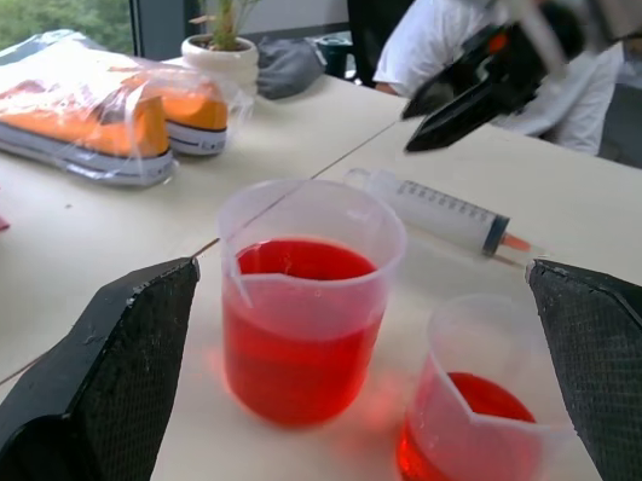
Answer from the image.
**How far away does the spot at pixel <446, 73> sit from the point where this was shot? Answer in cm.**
Approx. 37.2 cm

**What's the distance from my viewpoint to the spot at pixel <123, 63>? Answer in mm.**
Approx. 434 mm

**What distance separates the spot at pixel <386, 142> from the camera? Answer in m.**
Approx. 0.583 m

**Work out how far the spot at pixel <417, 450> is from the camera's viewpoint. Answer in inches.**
Approx. 8.5 in

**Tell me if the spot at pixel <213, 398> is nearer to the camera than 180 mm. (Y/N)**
N

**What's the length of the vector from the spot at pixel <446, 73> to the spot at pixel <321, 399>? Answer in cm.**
Approx. 26.6 cm

